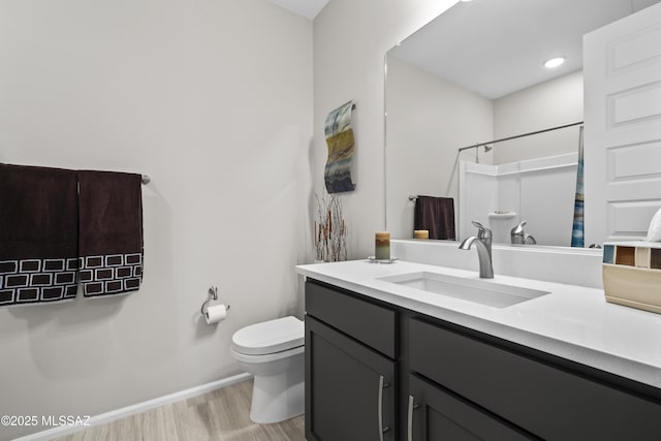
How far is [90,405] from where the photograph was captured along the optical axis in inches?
64.2

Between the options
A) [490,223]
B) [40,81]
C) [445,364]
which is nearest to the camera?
[445,364]

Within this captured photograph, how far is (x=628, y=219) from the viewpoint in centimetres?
91

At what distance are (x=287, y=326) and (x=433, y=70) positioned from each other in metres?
1.66

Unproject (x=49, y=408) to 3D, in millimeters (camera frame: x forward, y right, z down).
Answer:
(1539, -1427, 953)

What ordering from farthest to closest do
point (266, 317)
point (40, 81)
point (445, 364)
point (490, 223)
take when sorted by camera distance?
point (266, 317) > point (40, 81) > point (490, 223) > point (445, 364)

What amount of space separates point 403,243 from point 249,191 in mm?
1128

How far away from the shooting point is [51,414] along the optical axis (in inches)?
60.8

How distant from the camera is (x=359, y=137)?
192 centimetres

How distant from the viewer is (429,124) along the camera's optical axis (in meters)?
1.51

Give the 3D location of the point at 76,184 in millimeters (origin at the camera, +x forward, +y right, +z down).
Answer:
(1562, -1304, -186)

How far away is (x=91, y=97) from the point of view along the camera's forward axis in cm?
164

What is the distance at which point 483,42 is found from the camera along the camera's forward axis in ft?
4.30

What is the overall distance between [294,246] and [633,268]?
6.25 feet

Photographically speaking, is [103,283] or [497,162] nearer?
[497,162]

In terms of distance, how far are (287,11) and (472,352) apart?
2.54 metres

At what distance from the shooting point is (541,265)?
3.56 ft

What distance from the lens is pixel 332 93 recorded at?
216 cm

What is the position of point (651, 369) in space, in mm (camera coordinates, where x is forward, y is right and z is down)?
(447, 472, 219)

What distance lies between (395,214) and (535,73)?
34.0 inches

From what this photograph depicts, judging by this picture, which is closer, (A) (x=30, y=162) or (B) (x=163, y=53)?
(A) (x=30, y=162)

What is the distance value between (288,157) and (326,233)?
676mm
